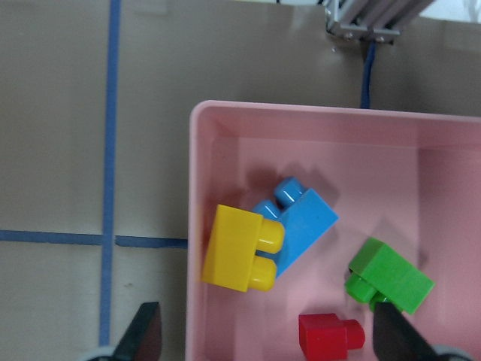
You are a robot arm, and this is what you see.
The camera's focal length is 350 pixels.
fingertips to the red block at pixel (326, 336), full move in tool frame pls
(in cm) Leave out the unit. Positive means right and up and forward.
(6.2, -9.8, 14.3)
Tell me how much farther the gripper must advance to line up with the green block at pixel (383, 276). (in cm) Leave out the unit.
14.9
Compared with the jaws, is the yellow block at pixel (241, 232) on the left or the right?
left
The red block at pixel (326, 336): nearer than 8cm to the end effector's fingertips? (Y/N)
N
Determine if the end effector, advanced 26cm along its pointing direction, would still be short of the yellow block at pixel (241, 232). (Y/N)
N
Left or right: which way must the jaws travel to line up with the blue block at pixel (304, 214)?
right
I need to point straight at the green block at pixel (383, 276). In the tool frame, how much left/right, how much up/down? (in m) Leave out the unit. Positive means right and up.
(0.113, -0.044)
